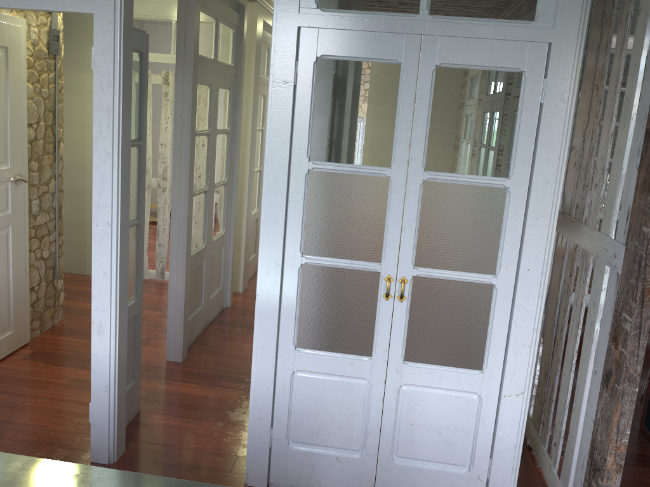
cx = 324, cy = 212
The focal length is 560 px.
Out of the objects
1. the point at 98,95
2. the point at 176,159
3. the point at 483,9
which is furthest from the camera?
the point at 176,159

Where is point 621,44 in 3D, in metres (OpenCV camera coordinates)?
(1.34, -0.76, 2.54)

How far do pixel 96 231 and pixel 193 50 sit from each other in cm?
154

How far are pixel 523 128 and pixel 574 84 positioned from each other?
0.85 feet

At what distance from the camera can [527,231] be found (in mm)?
2399

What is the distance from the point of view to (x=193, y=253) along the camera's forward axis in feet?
13.7

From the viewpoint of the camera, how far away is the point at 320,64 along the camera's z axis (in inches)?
95.0

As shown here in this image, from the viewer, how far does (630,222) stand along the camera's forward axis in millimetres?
2251

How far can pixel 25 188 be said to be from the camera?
3904 mm

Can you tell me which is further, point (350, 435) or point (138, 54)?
point (138, 54)

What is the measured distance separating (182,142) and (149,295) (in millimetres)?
2137

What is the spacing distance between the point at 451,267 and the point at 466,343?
36cm

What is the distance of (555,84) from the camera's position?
2.29 meters

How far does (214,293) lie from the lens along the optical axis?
484 cm

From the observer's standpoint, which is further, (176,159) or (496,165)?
(176,159)

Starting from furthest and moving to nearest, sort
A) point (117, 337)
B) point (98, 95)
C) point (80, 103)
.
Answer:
point (80, 103) → point (117, 337) → point (98, 95)

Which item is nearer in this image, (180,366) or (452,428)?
(452,428)

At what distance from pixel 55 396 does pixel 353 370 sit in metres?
2.01

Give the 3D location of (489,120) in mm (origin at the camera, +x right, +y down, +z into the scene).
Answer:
(692, -388, 2369)

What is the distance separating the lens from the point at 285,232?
2560mm

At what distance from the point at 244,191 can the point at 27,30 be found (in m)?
2.30

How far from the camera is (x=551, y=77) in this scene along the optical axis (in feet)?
7.50

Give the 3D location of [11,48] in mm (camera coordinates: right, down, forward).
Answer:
(-2019, -1053, 3615)
